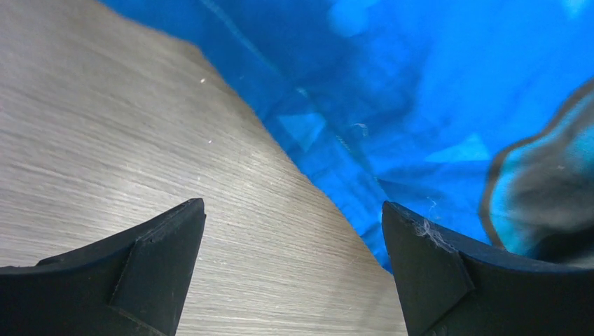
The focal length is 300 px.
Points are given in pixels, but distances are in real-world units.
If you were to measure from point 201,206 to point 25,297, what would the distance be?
0.308 feet

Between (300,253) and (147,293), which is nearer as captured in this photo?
(147,293)

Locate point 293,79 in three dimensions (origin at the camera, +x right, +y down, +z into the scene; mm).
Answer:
(-2, -70, 234)

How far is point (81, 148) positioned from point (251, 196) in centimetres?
12.9

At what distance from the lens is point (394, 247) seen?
0.421ft

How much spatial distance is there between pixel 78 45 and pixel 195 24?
0.229ft

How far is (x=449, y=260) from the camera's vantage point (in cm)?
8.2

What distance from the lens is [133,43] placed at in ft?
0.63

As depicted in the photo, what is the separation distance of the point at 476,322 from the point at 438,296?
1.8 cm

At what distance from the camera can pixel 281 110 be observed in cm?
24.3

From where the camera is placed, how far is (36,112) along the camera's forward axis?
0.582ft

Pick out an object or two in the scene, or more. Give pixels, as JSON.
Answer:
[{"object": "pillowcase", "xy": [392, 105]}]

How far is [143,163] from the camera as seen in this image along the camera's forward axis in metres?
0.21

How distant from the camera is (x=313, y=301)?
347 mm

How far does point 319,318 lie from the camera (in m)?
0.36

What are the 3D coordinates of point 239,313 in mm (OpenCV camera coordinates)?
(-57, 143, 299)

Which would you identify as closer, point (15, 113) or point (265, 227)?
point (15, 113)

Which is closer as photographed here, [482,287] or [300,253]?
[482,287]
